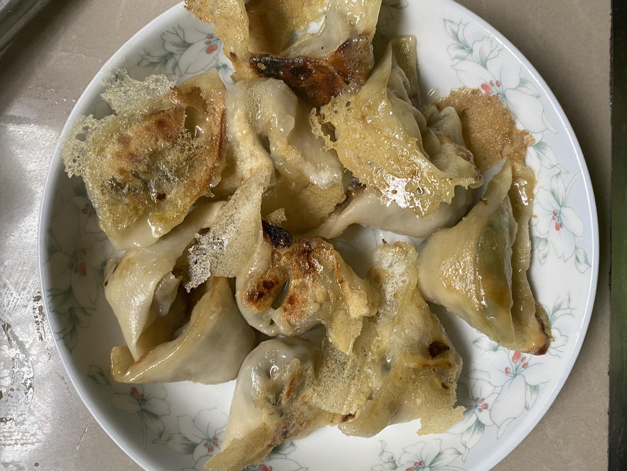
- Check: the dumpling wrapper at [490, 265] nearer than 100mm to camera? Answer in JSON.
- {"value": false}
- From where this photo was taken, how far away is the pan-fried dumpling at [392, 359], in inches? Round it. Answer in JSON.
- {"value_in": 9}
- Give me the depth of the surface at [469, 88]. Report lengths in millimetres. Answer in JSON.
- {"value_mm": 237}
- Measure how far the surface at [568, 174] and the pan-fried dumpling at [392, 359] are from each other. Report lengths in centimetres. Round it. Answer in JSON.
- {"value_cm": 11}
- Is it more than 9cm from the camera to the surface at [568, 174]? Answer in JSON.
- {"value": true}
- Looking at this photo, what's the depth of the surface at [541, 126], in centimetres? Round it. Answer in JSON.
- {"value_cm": 23}
